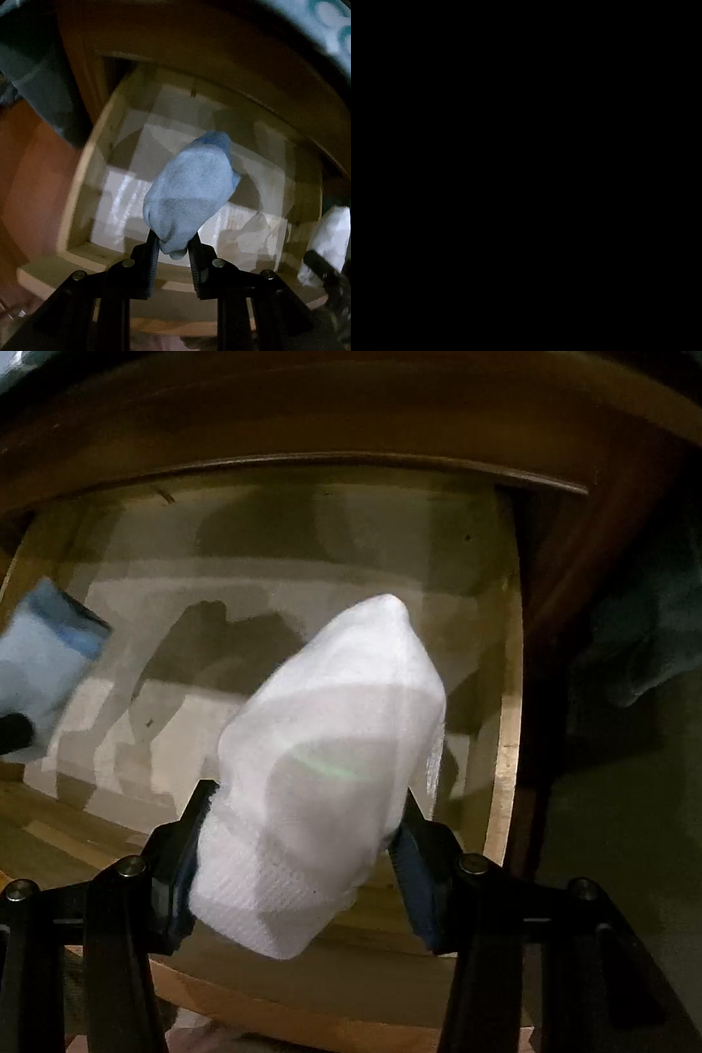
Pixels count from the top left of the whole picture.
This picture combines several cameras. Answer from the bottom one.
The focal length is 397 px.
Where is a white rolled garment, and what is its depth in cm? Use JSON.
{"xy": [330, 766], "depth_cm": 8.9}
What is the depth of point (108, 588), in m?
0.305
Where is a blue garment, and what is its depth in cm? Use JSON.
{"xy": [37, 663], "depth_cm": 17.0}
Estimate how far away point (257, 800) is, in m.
0.089
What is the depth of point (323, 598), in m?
0.262
